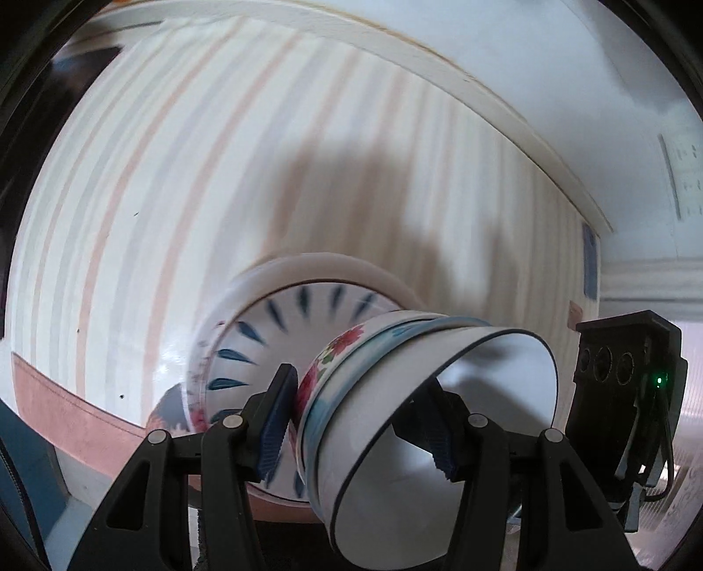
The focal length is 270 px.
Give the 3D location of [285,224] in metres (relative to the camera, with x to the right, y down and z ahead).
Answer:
(-0.053, -0.059, 0.202)

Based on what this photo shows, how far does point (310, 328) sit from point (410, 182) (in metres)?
0.17

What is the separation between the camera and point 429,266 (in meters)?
0.25

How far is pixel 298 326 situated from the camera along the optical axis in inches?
7.19

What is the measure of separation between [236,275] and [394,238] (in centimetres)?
13.7

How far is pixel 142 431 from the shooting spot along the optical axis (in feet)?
0.52

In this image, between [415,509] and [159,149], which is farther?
[159,149]

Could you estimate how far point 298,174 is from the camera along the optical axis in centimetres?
20.4

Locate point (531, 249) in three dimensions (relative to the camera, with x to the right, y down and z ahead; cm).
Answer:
(24.6, -6.7, 30.7)

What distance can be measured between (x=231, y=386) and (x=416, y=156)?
0.26 metres

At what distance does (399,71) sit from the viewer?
0.24 m

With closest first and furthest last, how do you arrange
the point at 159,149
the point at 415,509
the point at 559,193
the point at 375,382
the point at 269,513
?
the point at 375,382 < the point at 415,509 < the point at 159,149 < the point at 269,513 < the point at 559,193

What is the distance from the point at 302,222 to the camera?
0.678ft

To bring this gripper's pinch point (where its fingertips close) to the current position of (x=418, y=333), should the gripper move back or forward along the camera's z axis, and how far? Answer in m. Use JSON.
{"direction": "back", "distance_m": 0.042}

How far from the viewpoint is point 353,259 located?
17.5cm

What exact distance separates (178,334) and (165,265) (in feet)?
0.18

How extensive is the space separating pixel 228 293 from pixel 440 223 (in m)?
0.20

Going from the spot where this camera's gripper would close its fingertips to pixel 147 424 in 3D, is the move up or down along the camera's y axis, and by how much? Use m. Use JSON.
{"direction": "down", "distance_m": 0.072}

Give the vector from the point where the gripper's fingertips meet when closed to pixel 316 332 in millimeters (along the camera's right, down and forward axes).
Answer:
(-25, -11, 59)

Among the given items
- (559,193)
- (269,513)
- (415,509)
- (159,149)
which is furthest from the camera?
(559,193)

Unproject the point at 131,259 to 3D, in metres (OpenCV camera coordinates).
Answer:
(-0.175, -0.031, 0.158)

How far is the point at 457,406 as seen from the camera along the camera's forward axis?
8.0 centimetres

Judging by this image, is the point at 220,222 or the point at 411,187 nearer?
the point at 220,222

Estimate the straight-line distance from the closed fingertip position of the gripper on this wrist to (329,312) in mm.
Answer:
64

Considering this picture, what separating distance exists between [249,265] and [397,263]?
12.5 cm

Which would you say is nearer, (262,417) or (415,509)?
(262,417)

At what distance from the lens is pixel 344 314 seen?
7.53 inches
